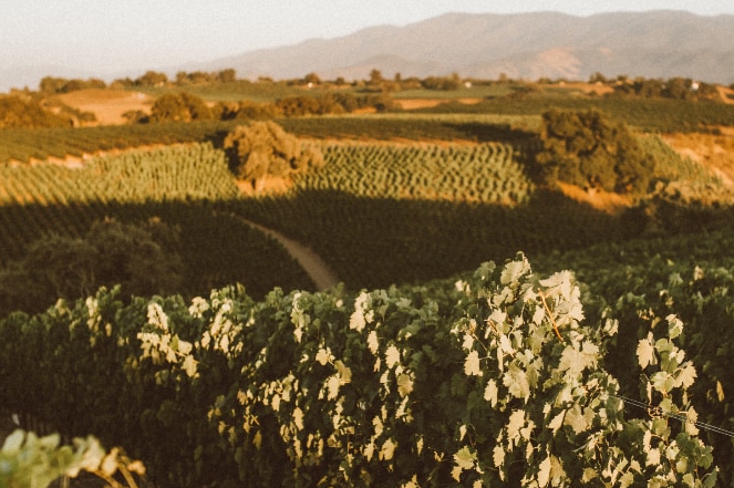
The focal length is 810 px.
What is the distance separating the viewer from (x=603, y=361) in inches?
418

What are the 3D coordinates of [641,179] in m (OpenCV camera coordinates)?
(22.65, -5.31, 64.91)

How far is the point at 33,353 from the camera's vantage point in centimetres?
1942

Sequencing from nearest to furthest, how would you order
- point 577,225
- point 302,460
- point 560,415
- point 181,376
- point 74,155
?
point 560,415, point 302,460, point 181,376, point 577,225, point 74,155

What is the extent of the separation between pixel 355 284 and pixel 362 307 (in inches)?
1492

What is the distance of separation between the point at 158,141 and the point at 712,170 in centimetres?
5123

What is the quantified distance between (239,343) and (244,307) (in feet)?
6.27

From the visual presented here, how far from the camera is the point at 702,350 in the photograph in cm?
974

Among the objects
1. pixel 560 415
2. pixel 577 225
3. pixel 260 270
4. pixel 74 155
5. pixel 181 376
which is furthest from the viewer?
pixel 74 155

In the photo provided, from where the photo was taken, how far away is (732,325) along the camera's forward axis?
956cm

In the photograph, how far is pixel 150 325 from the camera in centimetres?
1286

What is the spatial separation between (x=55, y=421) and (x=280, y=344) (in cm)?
979

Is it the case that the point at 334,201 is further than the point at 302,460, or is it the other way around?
the point at 334,201

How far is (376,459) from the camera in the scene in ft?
27.0

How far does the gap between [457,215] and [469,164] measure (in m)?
12.6

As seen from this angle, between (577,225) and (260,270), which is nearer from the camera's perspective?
(260,270)

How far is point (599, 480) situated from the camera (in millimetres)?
6250

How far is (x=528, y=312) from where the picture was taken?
7.04 metres

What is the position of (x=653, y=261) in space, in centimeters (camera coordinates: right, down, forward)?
(730, 46, 2004)

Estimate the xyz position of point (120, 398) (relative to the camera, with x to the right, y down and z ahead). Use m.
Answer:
(-3.93, 2.50, 13.89)

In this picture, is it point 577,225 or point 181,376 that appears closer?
point 181,376

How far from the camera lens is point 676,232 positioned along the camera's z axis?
49690 millimetres

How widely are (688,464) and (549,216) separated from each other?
53.6m
